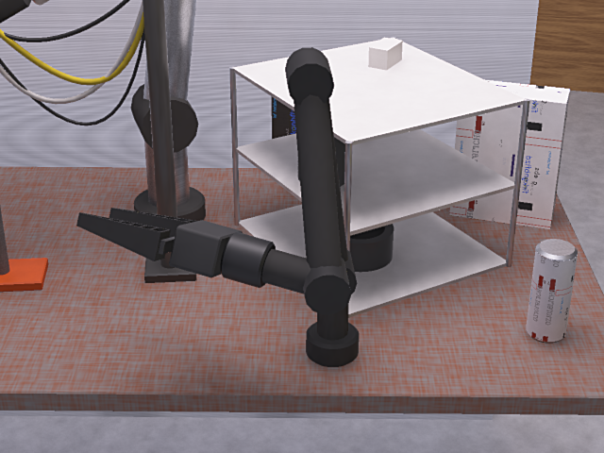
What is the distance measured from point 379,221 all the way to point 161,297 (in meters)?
0.335

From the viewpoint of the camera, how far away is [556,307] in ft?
4.448

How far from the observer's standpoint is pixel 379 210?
142.9 centimetres

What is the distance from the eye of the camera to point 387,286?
4.932 feet

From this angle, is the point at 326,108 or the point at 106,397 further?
the point at 106,397

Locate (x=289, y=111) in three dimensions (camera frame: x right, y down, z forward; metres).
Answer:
(-0.022, -0.195, 1.772)

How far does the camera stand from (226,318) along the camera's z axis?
4.718 feet

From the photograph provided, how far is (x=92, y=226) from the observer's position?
1.194 m

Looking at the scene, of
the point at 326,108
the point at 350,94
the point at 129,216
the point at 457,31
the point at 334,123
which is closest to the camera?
the point at 326,108

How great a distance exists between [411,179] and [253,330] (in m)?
0.326

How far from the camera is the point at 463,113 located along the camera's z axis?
1397 millimetres

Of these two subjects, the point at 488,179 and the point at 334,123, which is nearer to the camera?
the point at 334,123

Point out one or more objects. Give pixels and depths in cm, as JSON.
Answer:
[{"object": "can", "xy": [551, 290], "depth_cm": 134.4}]

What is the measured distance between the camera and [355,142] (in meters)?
1.317

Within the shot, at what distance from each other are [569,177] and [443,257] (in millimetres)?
2195

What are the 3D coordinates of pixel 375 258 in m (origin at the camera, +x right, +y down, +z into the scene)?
(0.108, 0.047, 1.533)

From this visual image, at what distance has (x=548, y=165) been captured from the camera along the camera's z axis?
162.1 centimetres

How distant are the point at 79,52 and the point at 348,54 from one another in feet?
2.200
